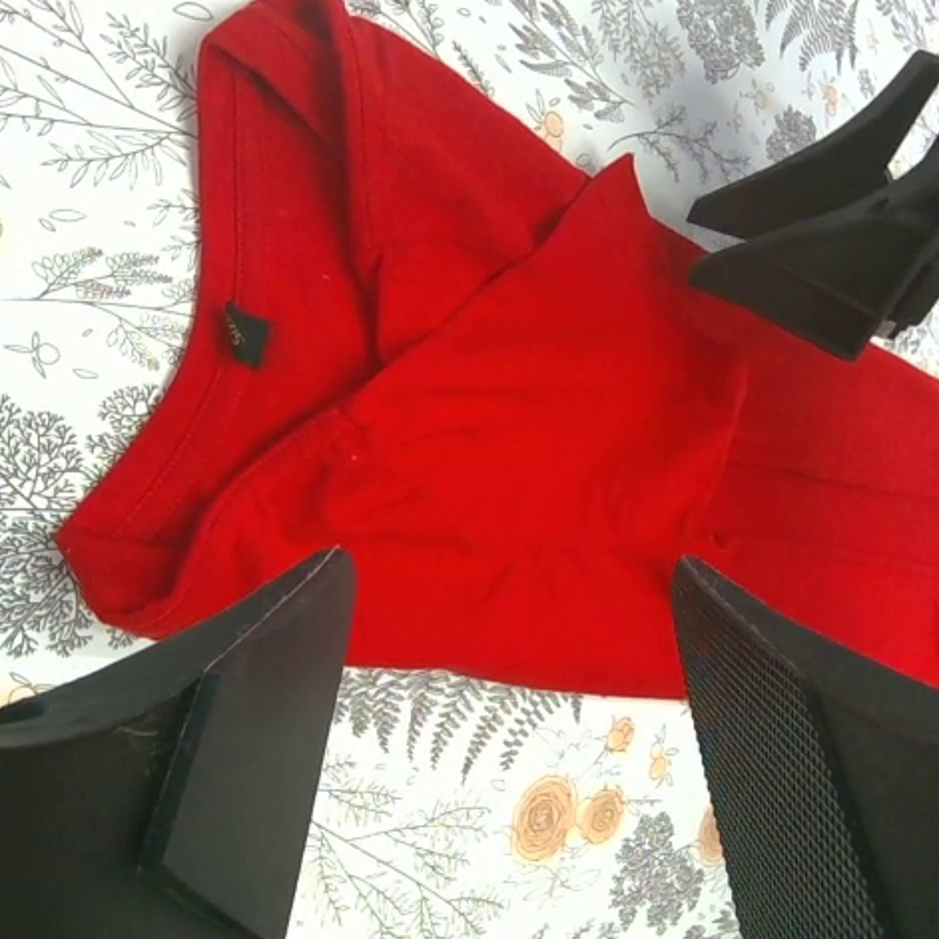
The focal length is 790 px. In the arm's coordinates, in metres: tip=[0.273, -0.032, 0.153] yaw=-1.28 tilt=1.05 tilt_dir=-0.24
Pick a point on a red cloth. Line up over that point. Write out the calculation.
Red cloth: pixel (491, 405)
Where the gripper would land: (240, 520)
Offset right in the image: about 0.098 m
Offset up in the image: about 0.039 m
Image right, in the arm's axes = (cos(yaw), sin(yaw)) = (cos(-1.28), sin(-1.28)) = (0.287, -0.958)
Image up, in the arm's axes = (-sin(yaw), cos(yaw)) = (0.958, 0.287)
Move = offset right * image right + offset up * image up = 0.098 * (0.287, -0.958) + 0.039 * (0.958, 0.287) = (0.065, -0.083) m
Goal = tip + move = (0.273, -0.032) + (0.065, -0.083) = (0.338, -0.115) m
Distance to move = sqrt(0.065^2 + (-0.083)^2) = 0.105 m
Already lined up (within 0.02 m)? 0.105 >= 0.02, so no
